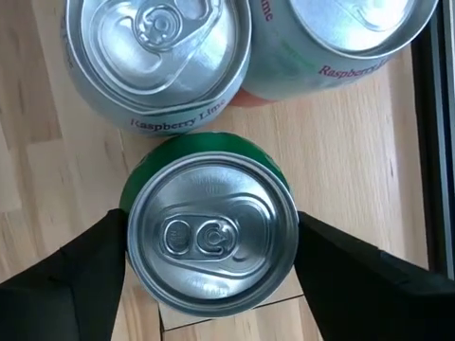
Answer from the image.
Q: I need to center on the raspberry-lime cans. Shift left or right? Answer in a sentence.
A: Compared with the jaws, the raspberry-lime cans are off to the left.
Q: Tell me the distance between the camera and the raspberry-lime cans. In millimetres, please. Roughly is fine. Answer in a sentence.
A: The raspberry-lime cans sit 91 mm from the camera.
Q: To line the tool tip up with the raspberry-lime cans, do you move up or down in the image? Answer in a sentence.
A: As shown by the wrist cam, the gripper reaches the raspberry-lime cans in aim by moving up.
